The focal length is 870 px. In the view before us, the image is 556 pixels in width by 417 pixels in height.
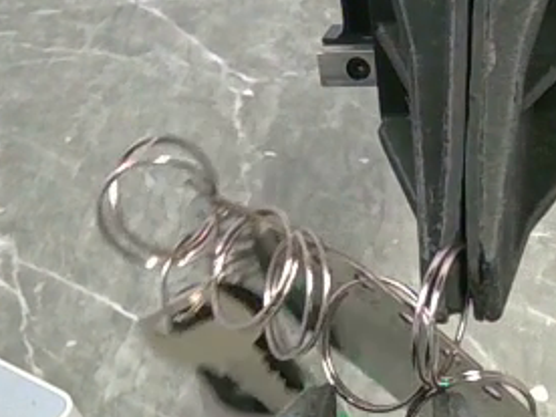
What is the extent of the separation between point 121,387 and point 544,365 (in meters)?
0.24

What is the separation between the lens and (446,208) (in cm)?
13.9

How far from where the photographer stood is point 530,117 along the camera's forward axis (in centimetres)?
17.3

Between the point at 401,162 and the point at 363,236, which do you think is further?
the point at 363,236

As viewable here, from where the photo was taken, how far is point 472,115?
142 mm

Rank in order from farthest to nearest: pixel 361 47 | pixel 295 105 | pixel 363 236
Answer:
1. pixel 295 105
2. pixel 363 236
3. pixel 361 47

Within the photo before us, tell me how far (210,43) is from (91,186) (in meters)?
0.17

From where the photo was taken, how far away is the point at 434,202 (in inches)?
5.61

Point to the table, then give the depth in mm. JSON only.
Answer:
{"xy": [73, 57], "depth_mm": 745}

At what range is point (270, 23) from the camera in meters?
0.74

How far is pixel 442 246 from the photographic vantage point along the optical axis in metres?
0.14

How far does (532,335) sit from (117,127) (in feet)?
1.14

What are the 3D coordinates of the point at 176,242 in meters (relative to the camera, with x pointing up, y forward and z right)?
(-0.023, 0.575, -0.062)

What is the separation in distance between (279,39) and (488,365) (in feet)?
1.16

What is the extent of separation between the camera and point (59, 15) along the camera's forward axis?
79.4 cm

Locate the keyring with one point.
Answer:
(295, 283)

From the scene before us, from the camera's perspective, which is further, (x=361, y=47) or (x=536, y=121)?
(x=361, y=47)

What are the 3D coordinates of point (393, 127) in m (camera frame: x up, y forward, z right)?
(0.018, 0.196, 0.026)

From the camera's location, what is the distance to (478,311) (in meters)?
0.14
